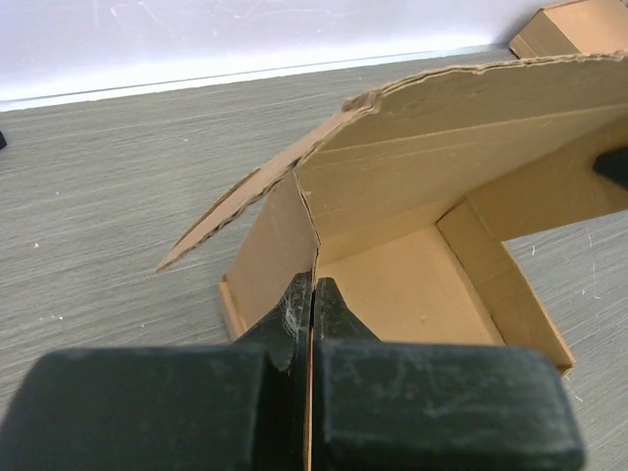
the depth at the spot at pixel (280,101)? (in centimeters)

46.2 cm

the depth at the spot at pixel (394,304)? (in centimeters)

38.4 cm

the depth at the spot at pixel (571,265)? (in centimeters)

45.7 cm

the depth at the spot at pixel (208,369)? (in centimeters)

3.3 cm

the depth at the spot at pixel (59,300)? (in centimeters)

32.5 cm

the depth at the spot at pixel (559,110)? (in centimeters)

19.6 cm

